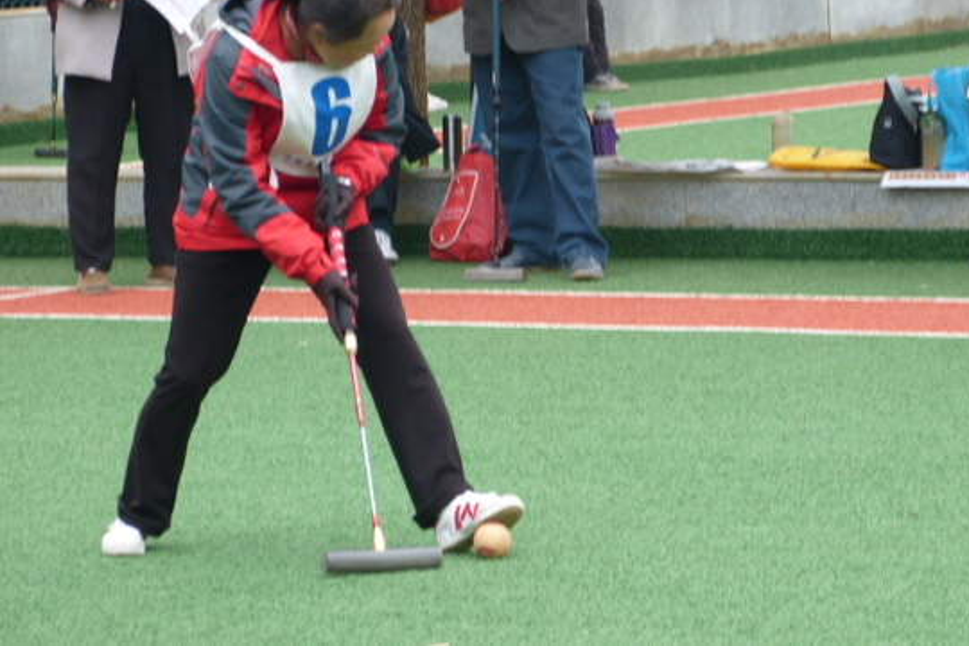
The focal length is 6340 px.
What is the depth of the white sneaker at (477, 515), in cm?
1238.0
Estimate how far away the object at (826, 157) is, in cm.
2140.0
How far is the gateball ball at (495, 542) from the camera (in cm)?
1236.0
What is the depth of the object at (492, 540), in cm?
1236.0
